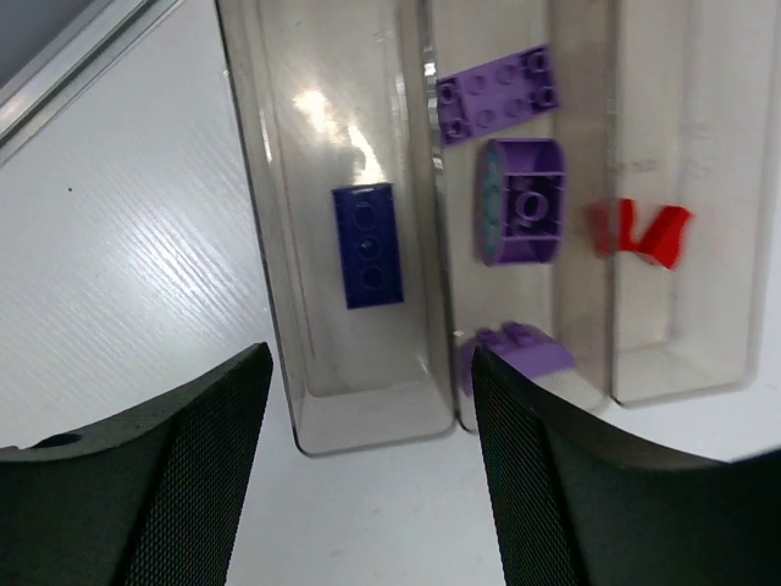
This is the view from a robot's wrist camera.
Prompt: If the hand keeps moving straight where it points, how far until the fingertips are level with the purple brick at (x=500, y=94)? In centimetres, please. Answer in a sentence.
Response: For the fingertips to be even with the purple brick at (x=500, y=94), the arm must advance 14.3 cm.

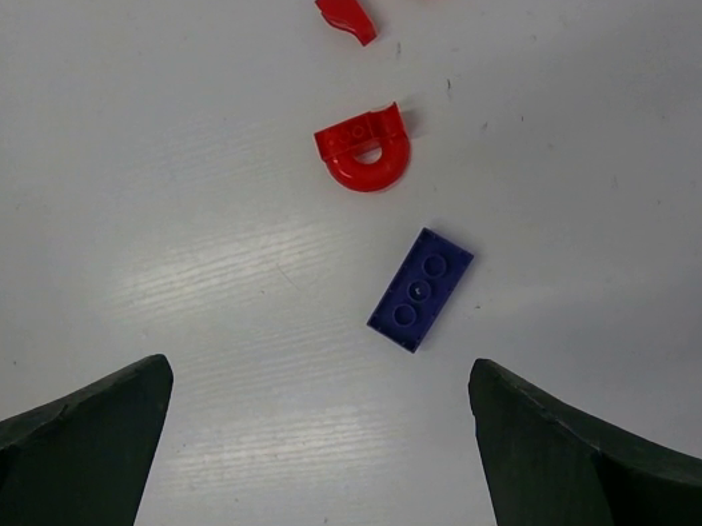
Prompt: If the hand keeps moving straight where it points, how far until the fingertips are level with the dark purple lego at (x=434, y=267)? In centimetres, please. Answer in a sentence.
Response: For the fingertips to be even with the dark purple lego at (x=434, y=267), the arm must advance 12.4 cm.

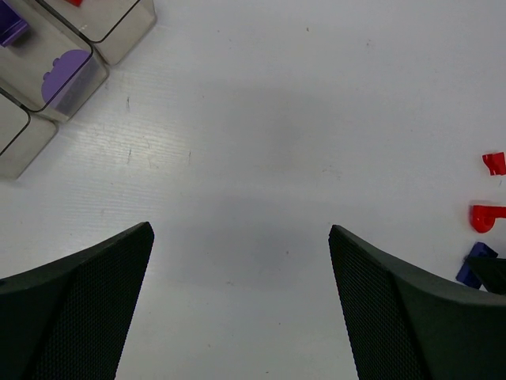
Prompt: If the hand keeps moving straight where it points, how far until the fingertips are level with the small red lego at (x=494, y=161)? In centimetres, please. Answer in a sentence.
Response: For the fingertips to be even with the small red lego at (x=494, y=161), the arm must advance 22.2 cm.

